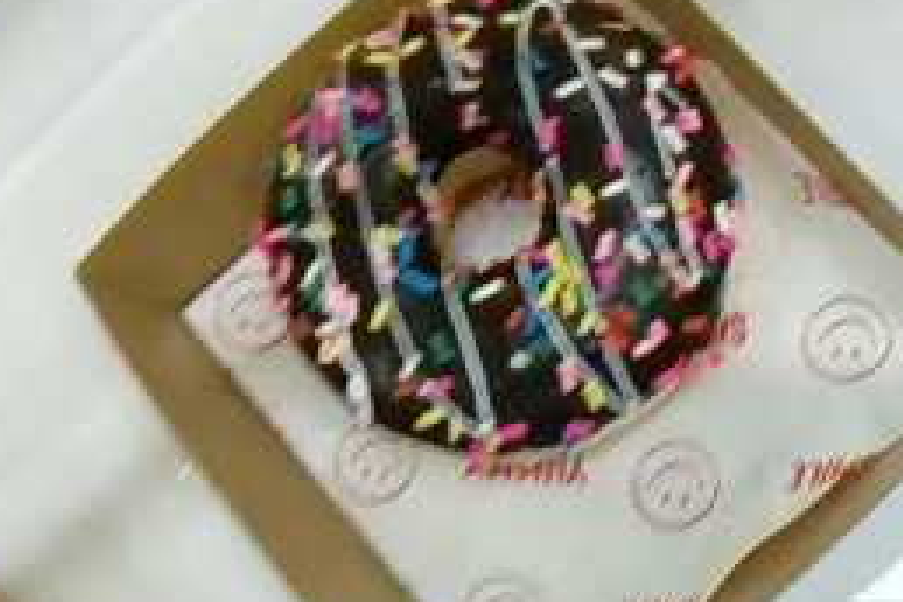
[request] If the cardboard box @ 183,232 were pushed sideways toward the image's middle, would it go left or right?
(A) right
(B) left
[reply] A
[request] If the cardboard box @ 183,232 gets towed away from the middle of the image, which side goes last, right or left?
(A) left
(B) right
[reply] B
